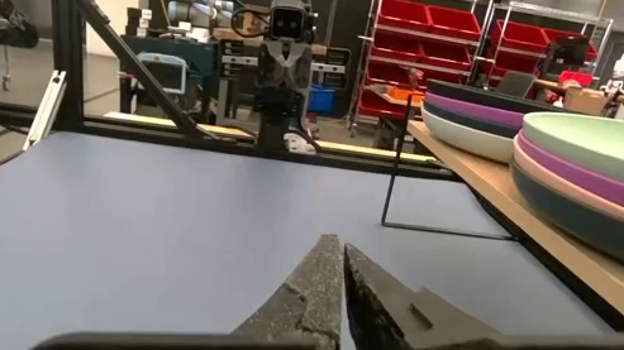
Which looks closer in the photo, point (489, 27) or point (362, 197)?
point (362, 197)

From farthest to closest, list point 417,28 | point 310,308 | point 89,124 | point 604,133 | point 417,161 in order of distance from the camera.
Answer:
point 417,28, point 417,161, point 89,124, point 604,133, point 310,308

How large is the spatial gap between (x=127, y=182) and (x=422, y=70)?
3602 mm

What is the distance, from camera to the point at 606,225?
8.15 inches

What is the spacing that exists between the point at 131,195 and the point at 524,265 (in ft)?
1.645

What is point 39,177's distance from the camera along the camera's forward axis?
1.668 feet

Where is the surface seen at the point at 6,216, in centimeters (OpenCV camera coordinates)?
(-32.0, 4.4, 41.1)

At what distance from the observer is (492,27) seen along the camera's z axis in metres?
3.978

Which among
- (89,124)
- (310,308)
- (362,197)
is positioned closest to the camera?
(310,308)

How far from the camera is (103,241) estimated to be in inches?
15.87

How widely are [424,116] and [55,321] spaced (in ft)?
1.247

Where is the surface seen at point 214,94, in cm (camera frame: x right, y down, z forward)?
(-72.6, -60.0, 301.2)

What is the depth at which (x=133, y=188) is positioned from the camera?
526 millimetres

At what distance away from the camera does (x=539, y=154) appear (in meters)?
0.237

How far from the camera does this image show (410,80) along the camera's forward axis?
374.5cm

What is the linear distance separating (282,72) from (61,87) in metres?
0.406

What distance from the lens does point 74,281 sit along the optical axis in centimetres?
34.1

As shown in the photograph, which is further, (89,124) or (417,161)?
(417,161)

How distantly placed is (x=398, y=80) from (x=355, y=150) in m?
3.197

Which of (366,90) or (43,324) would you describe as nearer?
(43,324)

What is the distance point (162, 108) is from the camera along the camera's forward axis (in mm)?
704

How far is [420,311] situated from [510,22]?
4.643 meters

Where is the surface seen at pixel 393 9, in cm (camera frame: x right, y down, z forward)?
(72.8, -150.2, 374.4)
